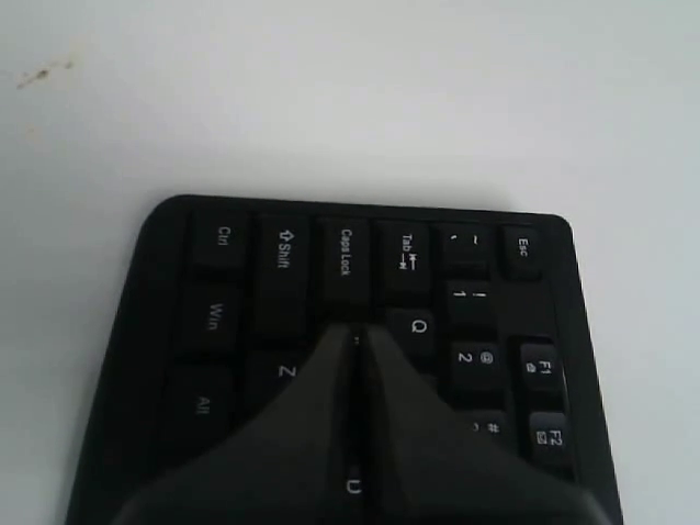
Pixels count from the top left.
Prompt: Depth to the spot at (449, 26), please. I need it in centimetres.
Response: 23.1

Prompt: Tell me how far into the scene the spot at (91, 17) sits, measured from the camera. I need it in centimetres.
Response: 20.7

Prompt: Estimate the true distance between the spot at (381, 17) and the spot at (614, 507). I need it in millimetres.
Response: 196

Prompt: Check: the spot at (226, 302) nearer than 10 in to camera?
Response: yep

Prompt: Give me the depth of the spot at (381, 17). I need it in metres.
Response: 0.227

